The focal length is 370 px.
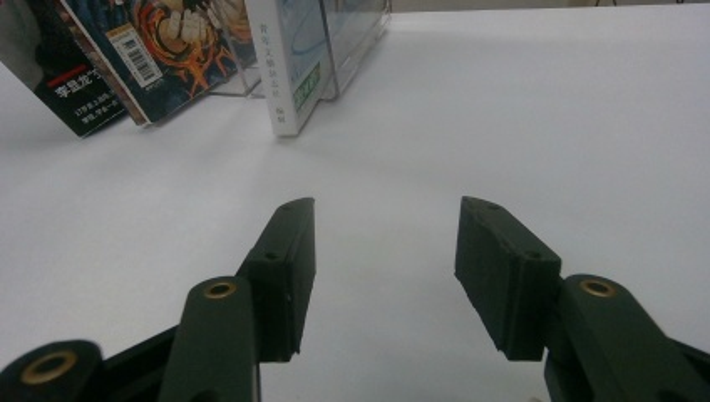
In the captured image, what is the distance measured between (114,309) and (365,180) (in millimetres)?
140

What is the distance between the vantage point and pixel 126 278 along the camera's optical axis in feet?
0.596

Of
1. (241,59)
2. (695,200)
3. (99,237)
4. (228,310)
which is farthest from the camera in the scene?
(241,59)

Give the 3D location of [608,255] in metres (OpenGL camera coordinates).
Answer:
(0.110, -0.023, -0.156)

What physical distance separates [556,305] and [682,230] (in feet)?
0.460

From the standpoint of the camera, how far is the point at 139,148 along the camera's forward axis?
10.52 inches

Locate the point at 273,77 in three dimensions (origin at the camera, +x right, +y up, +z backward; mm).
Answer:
(-48, 74, -217)

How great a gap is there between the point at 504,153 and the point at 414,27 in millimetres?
205

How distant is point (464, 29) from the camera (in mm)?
339

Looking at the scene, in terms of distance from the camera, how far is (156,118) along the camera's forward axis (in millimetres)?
281

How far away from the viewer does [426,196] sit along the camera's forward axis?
0.639 feet

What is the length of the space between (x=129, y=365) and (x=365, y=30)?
0.305m

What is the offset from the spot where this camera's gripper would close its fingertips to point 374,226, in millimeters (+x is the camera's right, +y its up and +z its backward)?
(1, -6, -73)

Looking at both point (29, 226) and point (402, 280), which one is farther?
point (29, 226)

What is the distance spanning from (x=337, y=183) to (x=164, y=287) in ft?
0.339

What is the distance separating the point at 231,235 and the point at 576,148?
0.199m

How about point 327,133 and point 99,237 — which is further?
point 327,133

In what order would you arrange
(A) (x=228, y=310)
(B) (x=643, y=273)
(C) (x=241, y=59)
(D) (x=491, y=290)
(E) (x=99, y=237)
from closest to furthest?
(A) (x=228, y=310) < (D) (x=491, y=290) < (B) (x=643, y=273) < (E) (x=99, y=237) < (C) (x=241, y=59)

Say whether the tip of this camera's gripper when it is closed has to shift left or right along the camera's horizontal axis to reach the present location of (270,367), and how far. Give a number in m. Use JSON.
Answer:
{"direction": "left", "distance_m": 0.041}

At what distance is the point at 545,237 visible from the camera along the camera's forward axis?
166 millimetres

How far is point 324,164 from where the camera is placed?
22.4 centimetres

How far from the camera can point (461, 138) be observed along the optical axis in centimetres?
22.7

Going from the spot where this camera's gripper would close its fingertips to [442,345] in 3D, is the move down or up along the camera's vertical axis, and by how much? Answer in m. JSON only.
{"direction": "down", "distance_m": 0.048}

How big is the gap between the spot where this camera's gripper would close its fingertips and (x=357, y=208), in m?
0.083

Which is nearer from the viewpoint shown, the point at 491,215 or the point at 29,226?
the point at 491,215

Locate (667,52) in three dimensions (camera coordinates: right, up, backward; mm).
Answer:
(230, 110, -266)

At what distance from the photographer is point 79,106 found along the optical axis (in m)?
0.284
